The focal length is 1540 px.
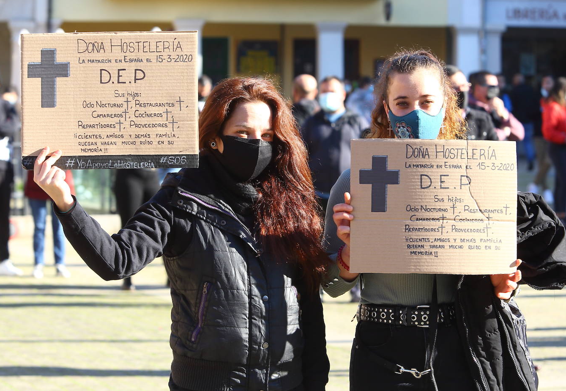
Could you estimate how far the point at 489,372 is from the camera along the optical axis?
526cm

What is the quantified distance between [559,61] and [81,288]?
3074 centimetres

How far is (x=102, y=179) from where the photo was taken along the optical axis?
24.5 meters

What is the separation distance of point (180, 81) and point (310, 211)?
0.85 m

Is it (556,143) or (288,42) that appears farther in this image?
(288,42)

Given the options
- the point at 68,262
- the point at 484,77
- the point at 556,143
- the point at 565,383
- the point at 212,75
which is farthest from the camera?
the point at 212,75

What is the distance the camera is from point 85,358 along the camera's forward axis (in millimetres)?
11650

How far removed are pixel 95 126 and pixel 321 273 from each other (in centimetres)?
106

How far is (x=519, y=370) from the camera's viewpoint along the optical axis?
5.33m

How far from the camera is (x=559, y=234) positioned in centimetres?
550

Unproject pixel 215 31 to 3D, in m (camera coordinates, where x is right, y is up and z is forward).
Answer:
(-1.88, 4.60, 43.21)

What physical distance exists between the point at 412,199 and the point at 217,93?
2.93 feet

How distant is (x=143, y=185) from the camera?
15.9 m

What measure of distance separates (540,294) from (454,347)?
10.9 m

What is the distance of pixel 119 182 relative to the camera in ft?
52.1

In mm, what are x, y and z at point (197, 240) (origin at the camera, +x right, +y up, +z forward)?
(-301, -157, 5412)

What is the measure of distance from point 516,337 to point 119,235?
1.45 meters

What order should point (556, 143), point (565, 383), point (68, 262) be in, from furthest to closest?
point (556, 143), point (68, 262), point (565, 383)

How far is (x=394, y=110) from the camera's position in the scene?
18.7 ft

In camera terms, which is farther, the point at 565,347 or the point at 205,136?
the point at 565,347

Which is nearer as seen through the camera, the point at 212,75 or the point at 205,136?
the point at 205,136

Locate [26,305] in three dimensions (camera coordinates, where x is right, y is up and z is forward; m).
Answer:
(-2.51, -1.07, 15.10)

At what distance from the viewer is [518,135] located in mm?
13604
